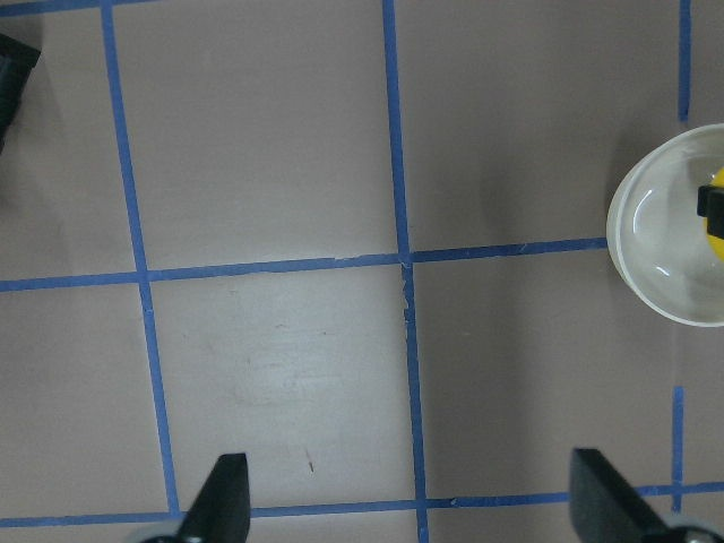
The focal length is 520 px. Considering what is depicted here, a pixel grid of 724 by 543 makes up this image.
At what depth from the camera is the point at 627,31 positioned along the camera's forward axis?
17.17 inches

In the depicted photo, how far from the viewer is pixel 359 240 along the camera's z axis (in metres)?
0.469

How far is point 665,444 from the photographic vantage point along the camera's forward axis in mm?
487

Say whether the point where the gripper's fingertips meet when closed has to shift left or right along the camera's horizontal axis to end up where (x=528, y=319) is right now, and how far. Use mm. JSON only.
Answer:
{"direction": "right", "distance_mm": 136}

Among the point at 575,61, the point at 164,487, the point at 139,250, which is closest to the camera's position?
the point at 575,61

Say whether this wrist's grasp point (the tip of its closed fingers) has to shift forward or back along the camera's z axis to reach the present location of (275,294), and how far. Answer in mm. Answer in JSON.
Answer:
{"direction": "forward", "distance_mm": 319}

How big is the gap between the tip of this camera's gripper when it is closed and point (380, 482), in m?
0.371

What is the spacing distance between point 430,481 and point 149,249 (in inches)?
13.38

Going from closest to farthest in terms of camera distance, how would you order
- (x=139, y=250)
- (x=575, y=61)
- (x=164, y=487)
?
(x=575, y=61), (x=139, y=250), (x=164, y=487)

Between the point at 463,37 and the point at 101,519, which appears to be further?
the point at 101,519

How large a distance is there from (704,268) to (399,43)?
33.0cm

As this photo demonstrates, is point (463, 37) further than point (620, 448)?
No

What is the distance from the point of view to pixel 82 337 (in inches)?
19.32

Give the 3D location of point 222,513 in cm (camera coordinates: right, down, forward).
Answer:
(-3.3, 5.5, 12.0)

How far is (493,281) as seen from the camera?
47.0 cm

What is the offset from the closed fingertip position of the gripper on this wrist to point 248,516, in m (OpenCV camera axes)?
(-0.045, 0.010, -0.014)

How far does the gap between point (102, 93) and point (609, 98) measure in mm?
437

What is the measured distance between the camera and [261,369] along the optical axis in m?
0.490

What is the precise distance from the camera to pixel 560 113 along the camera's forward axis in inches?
17.62

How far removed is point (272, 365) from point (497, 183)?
0.860 ft

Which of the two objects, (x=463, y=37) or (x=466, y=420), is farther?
(x=466, y=420)

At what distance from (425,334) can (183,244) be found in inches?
9.22

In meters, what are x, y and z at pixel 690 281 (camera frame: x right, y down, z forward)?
(0.287, 0.007, 0.462)

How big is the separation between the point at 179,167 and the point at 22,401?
0.900 feet

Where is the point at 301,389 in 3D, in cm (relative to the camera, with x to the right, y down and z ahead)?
(-5.9, 10.9, 49.1)

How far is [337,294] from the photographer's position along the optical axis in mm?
477

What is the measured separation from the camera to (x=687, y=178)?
44.3 cm
